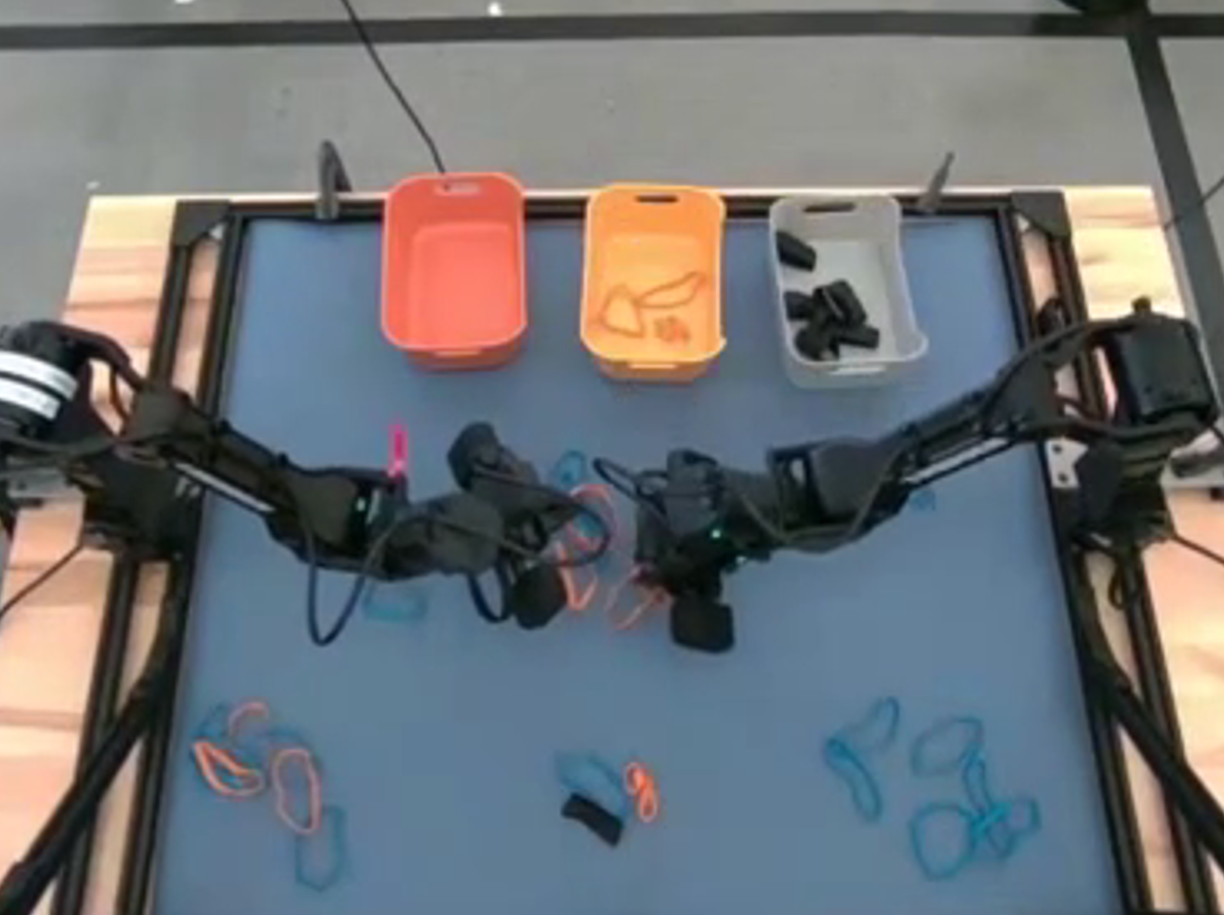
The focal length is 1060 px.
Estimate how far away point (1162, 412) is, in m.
0.68
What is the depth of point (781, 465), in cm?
85.8
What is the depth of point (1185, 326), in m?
0.70
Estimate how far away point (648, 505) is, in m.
0.91
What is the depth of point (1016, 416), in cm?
70.5
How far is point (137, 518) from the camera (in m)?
0.89
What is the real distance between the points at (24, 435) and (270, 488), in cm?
16.8
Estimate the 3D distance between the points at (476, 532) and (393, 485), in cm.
8.7
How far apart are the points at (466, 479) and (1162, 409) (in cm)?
57.4
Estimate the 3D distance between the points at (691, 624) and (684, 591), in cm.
4.6
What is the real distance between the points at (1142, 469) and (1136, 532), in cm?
11.5
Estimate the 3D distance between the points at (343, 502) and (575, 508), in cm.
23.7
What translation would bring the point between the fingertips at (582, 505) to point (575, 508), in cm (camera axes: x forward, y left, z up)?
-1.4, 0.6, -0.1
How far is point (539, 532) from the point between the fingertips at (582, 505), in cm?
7.7
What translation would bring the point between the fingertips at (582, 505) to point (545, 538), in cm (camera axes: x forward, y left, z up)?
-7.1, 3.0, -2.0
